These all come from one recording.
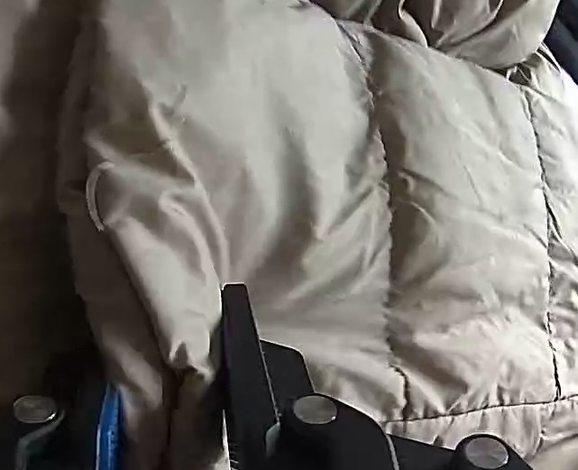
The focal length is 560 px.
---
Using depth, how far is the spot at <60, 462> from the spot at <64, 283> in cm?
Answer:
4.8
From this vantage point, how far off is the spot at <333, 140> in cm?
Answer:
14.8
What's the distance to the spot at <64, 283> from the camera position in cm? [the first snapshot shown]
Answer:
11.2
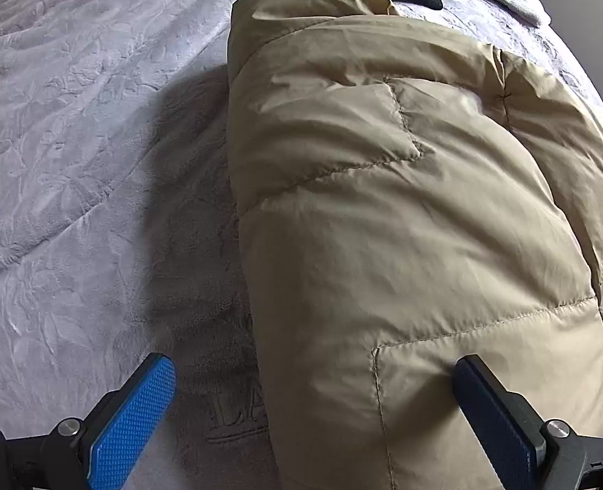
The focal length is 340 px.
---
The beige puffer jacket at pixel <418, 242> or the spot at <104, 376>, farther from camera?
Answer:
spot at <104, 376>
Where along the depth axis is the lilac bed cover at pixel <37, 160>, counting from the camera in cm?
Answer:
22.0
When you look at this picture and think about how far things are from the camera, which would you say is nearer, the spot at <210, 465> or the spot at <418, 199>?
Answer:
spot at <418, 199>
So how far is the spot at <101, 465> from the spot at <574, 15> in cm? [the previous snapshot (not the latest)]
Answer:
47.0
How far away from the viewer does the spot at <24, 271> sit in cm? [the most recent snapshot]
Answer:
21.3
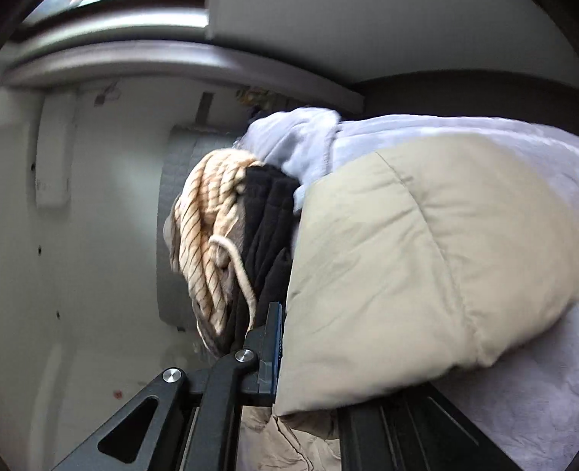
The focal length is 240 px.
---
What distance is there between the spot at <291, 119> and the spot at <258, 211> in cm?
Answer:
16.1
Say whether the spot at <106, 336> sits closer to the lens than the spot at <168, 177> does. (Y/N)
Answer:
N.
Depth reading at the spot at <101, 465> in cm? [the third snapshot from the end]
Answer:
7.5
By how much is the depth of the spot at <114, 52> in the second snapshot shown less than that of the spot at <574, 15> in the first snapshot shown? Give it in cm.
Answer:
11.7
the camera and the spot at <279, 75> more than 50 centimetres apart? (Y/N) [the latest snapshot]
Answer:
Y.
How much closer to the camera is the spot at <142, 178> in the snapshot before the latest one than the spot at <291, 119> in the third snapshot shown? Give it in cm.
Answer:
11.8
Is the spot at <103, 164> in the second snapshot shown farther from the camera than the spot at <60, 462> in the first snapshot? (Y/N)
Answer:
Y.
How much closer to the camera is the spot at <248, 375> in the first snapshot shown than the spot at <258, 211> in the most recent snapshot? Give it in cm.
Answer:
26.1
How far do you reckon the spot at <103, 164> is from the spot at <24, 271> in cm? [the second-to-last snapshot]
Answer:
11.6
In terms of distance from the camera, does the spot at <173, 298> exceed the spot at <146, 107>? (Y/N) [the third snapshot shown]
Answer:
Y.
